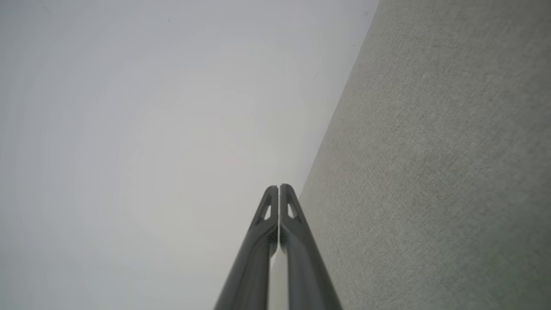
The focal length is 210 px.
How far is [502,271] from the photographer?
0.106 metres

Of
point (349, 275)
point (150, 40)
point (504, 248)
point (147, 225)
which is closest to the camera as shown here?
point (504, 248)

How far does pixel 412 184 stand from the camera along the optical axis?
0.171 m

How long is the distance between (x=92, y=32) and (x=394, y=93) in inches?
21.76

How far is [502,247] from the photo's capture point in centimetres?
10.8

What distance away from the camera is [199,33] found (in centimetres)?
43.3

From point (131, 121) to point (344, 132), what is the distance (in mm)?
465

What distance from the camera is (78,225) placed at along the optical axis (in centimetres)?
56.6

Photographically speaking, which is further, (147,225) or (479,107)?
(147,225)

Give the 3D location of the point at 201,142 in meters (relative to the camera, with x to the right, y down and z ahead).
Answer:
(-0.179, -0.028, 0.520)

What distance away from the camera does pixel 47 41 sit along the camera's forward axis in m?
0.396

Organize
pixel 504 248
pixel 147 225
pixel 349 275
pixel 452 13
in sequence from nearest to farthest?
pixel 504 248, pixel 452 13, pixel 349 275, pixel 147 225

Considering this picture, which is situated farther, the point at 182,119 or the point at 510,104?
the point at 182,119

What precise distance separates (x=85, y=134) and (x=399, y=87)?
62.4 cm

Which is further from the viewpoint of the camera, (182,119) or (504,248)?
(182,119)

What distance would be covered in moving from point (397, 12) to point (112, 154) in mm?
620

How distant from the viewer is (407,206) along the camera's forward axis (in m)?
0.172

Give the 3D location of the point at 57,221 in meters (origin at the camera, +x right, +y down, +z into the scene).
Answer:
(-0.589, 0.185, 0.551)

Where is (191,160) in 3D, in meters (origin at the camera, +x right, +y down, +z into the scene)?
(-0.209, 0.016, 0.536)

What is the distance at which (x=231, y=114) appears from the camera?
19.62 inches

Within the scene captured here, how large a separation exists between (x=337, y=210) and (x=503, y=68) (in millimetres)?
207

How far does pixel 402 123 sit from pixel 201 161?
463 millimetres

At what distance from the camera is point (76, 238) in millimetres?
578
